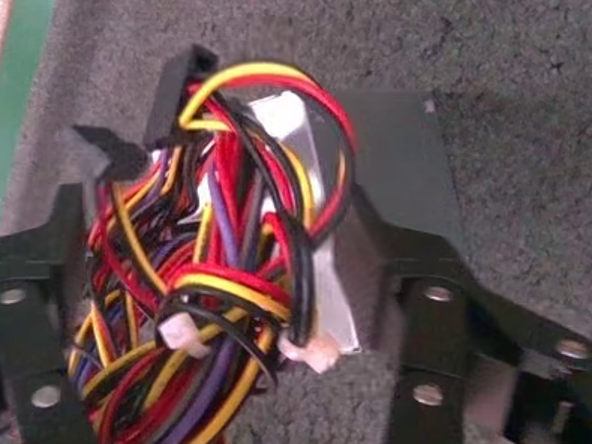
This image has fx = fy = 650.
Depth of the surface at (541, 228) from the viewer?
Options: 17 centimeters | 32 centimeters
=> 32 centimeters
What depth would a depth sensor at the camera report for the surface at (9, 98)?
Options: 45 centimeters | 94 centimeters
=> 45 centimeters
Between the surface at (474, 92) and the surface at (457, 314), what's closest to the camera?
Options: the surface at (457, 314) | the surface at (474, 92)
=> the surface at (457, 314)
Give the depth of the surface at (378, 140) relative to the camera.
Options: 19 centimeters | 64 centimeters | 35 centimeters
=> 35 centimeters
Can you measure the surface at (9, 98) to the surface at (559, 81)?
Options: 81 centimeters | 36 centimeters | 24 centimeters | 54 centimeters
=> 36 centimeters
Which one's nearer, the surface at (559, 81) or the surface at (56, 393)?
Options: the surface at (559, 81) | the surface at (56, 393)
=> the surface at (56, 393)
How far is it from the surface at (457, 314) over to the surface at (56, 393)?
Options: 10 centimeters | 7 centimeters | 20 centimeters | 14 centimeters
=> 7 centimeters
